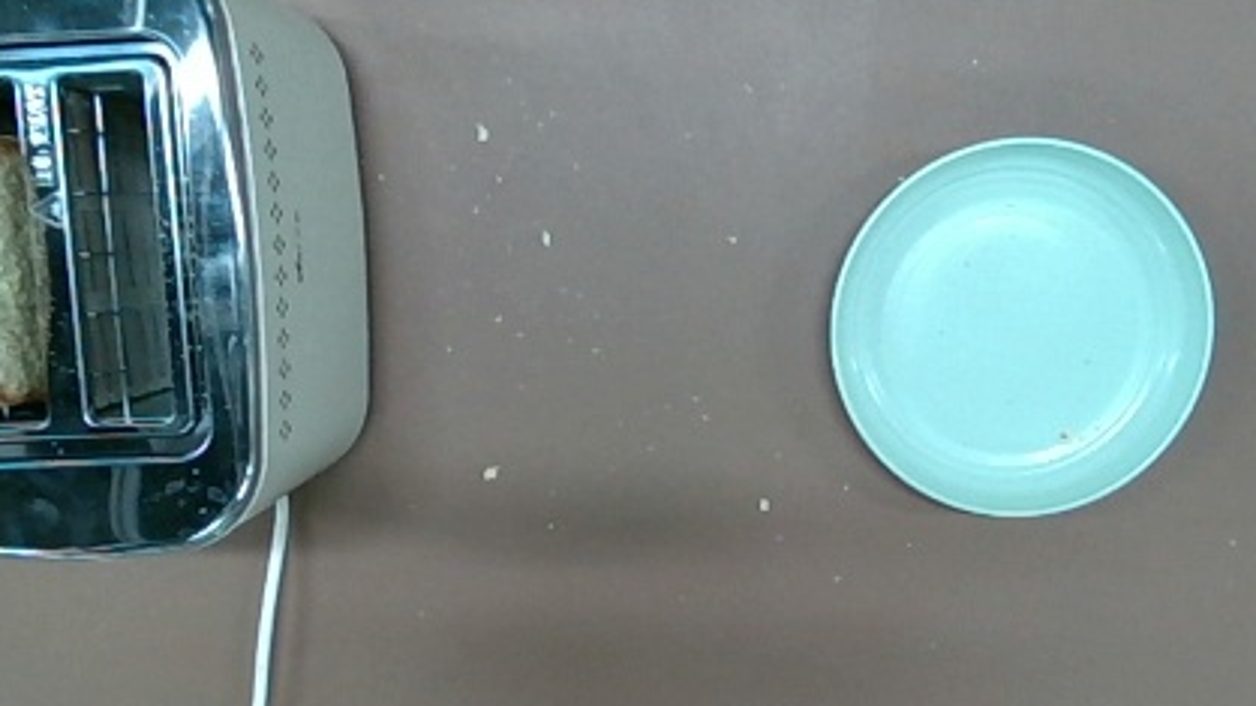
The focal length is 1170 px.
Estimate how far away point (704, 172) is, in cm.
62.5
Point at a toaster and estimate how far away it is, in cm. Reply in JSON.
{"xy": [175, 103], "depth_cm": 44.8}
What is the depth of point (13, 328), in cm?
44.9
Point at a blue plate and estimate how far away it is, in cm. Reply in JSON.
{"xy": [1023, 298], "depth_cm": 62.0}
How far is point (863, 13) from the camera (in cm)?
61.2
